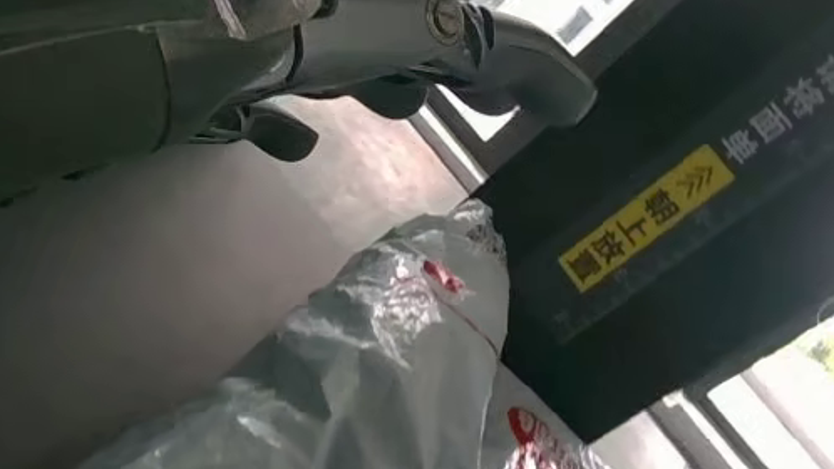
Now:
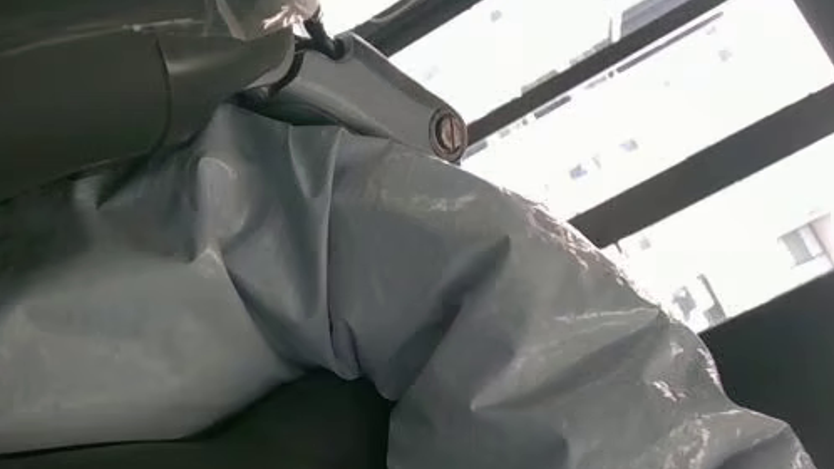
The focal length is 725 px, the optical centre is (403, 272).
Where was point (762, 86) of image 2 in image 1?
out of view
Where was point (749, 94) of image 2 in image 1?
out of view
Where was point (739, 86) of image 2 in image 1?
out of view
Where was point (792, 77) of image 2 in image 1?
out of view
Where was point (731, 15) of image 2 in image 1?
out of view
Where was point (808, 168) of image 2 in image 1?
out of view
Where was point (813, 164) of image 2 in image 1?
out of view
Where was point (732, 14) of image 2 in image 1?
out of view
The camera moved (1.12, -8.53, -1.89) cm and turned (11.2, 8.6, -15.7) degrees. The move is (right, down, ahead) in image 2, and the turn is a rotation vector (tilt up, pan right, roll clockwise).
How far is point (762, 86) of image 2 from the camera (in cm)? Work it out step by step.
Same point in image 1: out of view, so can't triangulate
Estimated depth ≈ 274.9 cm
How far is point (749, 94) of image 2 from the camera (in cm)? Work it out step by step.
Same point in image 1: out of view, so can't triangulate
Estimated depth ≈ 277.7 cm
